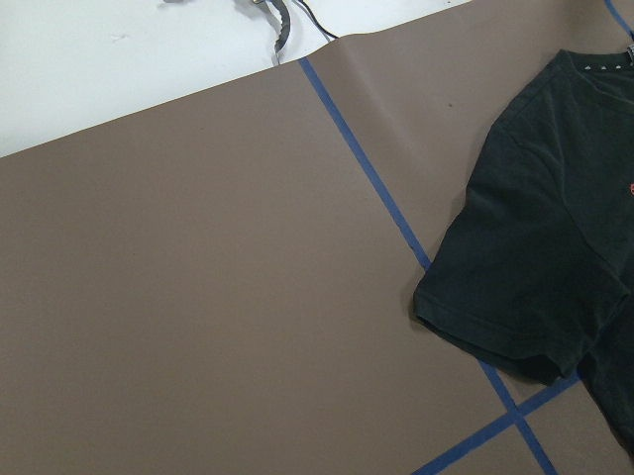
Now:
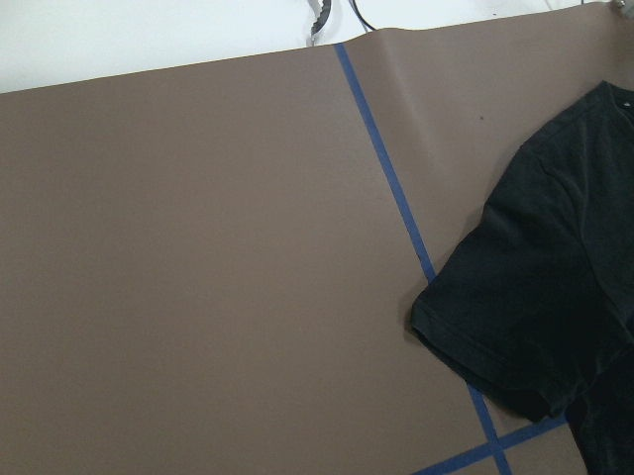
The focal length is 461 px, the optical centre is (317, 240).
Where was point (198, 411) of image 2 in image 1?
[228, 429]
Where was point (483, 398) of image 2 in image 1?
[496, 371]
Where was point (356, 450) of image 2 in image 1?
[383, 441]
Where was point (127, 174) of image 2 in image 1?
[123, 217]
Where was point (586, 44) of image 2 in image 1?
[539, 16]
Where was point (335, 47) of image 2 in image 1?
[300, 63]
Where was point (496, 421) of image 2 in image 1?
[512, 390]
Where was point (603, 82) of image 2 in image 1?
[562, 51]
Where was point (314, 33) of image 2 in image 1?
[278, 50]
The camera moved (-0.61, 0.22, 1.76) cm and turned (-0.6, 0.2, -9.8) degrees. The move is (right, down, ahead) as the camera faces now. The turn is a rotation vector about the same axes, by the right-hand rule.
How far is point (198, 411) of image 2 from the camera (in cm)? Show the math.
Same point in image 1: (228, 429)
Lens distortion: small
With the camera's turn undone = (228, 429) rotated by (0.6, -0.2, 9.8) degrees = (196, 406)
Shift in y = 406 - 411 = -5 px, too small to triangulate
Depth by eye: about 34.4 cm
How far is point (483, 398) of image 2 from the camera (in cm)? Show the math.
Same point in image 1: (496, 371)
Lens distortion: small
With the camera's turn undone = (496, 371) rotated by (0.6, -0.2, 9.8) degrees = (469, 394)
Shift in x = 469 - 483 = -14 px
Pixels from centre = 469 - 317 = 152 px
Depth = (focal length * move right - pixels from centre * move ahead) / shift = (461 * (-0.61) - 152 * 1.76) / (-14) = (-281.21 - 267.52) / (-14) = -548.73 / (-14) = 39.2 cm
